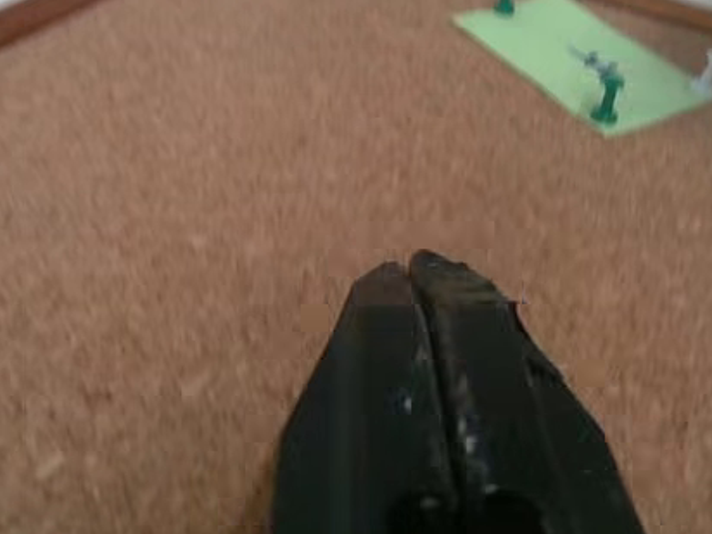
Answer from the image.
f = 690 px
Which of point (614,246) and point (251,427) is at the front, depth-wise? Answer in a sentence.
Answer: The closer one is point (251,427).
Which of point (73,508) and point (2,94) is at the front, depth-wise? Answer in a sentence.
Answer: The closer one is point (73,508).
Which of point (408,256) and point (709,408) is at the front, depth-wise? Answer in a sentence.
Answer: The closer one is point (709,408).
